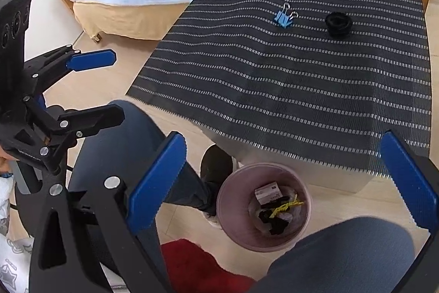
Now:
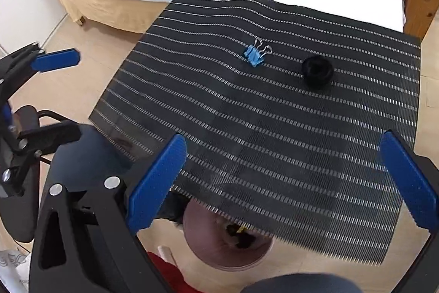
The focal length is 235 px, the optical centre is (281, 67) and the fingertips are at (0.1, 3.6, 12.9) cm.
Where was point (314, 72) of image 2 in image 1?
[336, 23]
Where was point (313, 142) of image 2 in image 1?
[344, 76]
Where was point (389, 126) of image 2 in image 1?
[406, 60]
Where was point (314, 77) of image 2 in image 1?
[337, 27]
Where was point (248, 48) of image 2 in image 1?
[277, 14]
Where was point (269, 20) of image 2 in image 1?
out of view
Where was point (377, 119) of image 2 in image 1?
[395, 55]
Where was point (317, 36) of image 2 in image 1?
[334, 1]
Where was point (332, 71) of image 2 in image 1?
[351, 23]
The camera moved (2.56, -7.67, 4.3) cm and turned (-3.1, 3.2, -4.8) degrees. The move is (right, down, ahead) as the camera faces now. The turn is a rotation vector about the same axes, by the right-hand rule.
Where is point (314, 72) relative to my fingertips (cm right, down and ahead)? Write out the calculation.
In image 1: (336, 23)
Lens distortion: small
Without the rotation = (336, 23) rotated by (3.1, -3.2, 4.8) degrees = (327, 15)
Disparity in y = 15 - 72 = -57 px
Pixels from centre = 15 - 67 = -52 px
Depth = (focal length × move down - pixels from centre × move ahead) / disparity = (235 × (-7.67) - (-52) × 4.3) / (-57) = (-1802.45 - (-223.6)) / (-57) = -1578.85 / (-57) = 27.7 cm
Right of the camera = (x - centre x) × depth / focal length = (314 - 281) × 27.7 / 235 = 3.9 cm
Down from the camera = (y - centre y) × depth / focal length = (72 - 67) × 27.7 / 235 = 0.6 cm
From the fingertips = (right, down, depth) - fingertips = (3.9, 0.6, 27.7) - (0.1, 3.6, 12.9) = (3.8, -3.0, 14.8) cm
If I closed now, would that point be between the fingertips? no
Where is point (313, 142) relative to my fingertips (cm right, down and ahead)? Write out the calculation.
In image 1: (344, 76)
Lens distortion: small
Without the rotation = (344, 76) rotated by (3.1, -3.2, 4.8) degrees = (330, 68)
Disparity in y = 68 - 142 = -74 px
Pixels from centre = 68 - 67 = 1 px
Depth = (focal length × move down - pixels from centre × move ahead) / disparity = (235 × (-7.67) - 1 × 4.3) / (-74) = (-1802.45 - 4.3) / (-74) = -1806.75 / (-74) = 24.4 cm
Right of the camera ≈ 3.4 cm
Down from the camera ≈ 8.1 cm
From the fingertips = (right, down, depth) - fingertips = (3.4, 8.1, 24.4) - (0.1, 3.6, 12.9) = (3.3, 4.5, 11.5) cm
If I closed now, would that point be between the fingertips? no
